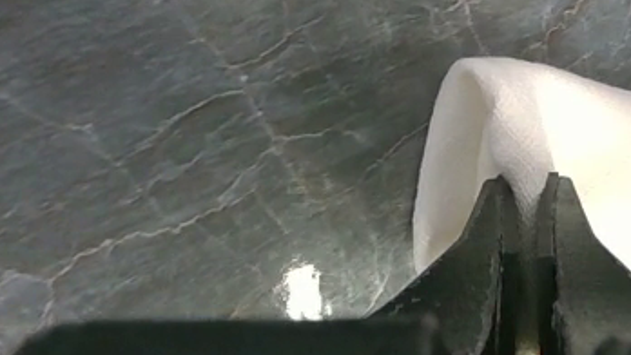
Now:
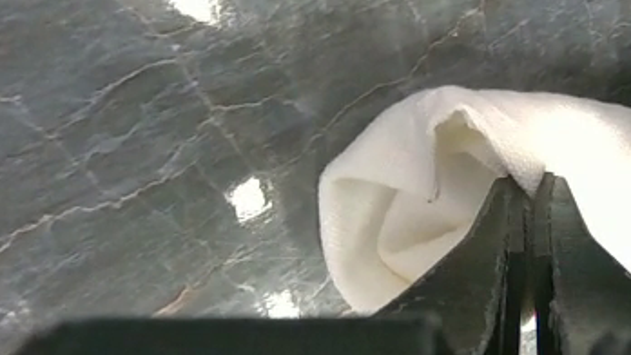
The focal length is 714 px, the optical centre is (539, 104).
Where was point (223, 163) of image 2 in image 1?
[281, 192]
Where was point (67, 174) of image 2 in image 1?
[131, 201]
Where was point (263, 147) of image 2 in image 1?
[321, 176]
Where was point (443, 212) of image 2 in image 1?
hidden
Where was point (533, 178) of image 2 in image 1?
moved
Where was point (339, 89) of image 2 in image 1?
[399, 121]
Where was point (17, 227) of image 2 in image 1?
[79, 251]
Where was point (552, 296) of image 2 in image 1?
on the gripper
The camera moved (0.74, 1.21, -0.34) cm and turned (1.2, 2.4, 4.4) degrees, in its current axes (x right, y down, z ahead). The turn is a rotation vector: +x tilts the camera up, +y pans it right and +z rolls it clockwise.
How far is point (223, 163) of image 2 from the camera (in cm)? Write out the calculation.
Match in image 1: (281, 192)
Lens distortion: small
Corrected for the turn = (281, 192) rotated by (-1.2, -2.4, -4.4) degrees = (254, 230)
Disparity in y = 230 - 163 = 67 px
Pixels from centre = 230 - 104 = 126 px
Depth = (focal length * move down - pixels from centre * move ahead) / disparity = (714 * 1.21 - 126 * (-0.34)) / 67 = (863.94 - (-42.84)) / 67 = 906.78 / 67 = 13.5 cm
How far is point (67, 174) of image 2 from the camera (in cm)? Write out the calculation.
Match in image 1: (131, 201)
Lens distortion: too large to triangulate
Depth: about 11.7 cm
